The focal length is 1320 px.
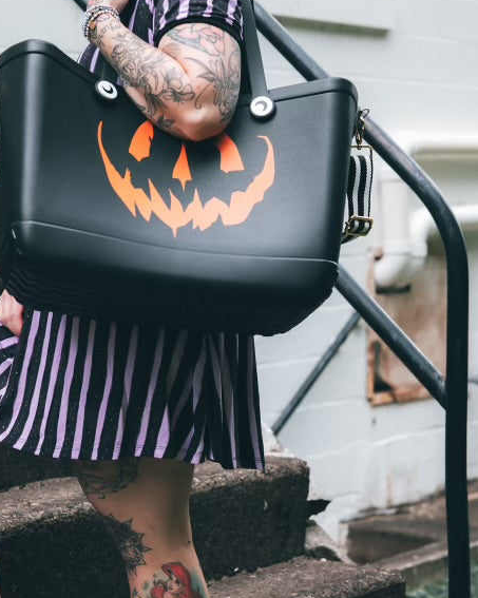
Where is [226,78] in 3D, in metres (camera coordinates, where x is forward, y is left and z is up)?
(1.78, 0.02, 0.30)

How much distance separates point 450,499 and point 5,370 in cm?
110

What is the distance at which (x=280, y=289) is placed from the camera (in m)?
1.77

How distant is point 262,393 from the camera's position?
184 inches

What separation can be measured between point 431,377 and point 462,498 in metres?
0.26

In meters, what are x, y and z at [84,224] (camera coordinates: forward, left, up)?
(1.73, 0.20, 0.10)

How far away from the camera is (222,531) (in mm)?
2860

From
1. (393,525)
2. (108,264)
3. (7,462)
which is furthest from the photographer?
(393,525)

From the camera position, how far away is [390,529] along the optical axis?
5.04m

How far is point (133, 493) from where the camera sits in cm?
201

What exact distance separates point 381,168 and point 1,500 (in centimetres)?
259

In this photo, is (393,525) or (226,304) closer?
(226,304)

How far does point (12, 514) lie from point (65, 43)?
2126 mm

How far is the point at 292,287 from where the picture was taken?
1776 millimetres

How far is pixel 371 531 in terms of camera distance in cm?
506

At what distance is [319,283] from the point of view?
1795 mm

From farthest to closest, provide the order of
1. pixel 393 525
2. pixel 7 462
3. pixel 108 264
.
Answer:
pixel 393 525, pixel 7 462, pixel 108 264

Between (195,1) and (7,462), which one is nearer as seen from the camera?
(195,1)

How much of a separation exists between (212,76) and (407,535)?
349 cm

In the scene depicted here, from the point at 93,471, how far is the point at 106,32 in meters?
0.66

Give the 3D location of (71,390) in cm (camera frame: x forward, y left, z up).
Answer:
(195, 25, -14)

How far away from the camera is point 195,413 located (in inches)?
78.0

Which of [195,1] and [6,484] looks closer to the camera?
[195,1]
